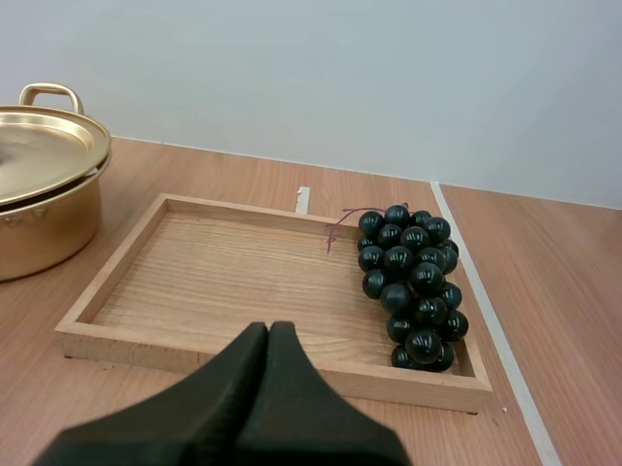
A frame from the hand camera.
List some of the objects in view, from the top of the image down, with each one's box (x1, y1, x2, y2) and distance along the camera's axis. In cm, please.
1. gold pot lid: [0, 83, 111, 206]; 28.0 cm
2. gold metal pot: [0, 83, 111, 281]; 27.1 cm
3. wooden tray: [55, 194, 492, 412]; 28.8 cm
4. black grape bunch: [358, 205, 468, 372]; 25.2 cm

